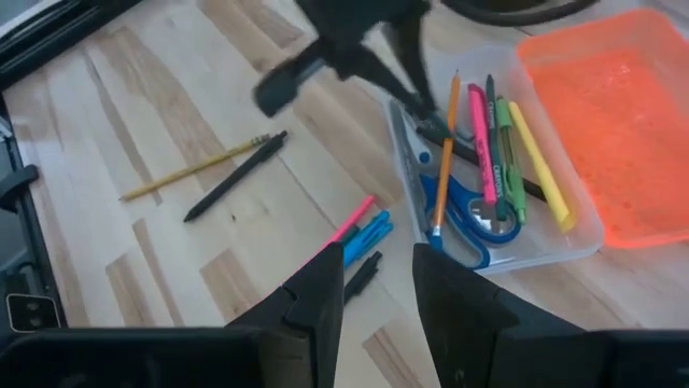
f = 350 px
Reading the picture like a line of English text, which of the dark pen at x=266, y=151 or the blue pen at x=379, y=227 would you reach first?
The dark pen.
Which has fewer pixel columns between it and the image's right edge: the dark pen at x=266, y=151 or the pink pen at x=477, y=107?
The pink pen.
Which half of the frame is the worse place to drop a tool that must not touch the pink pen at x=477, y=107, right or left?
Right.
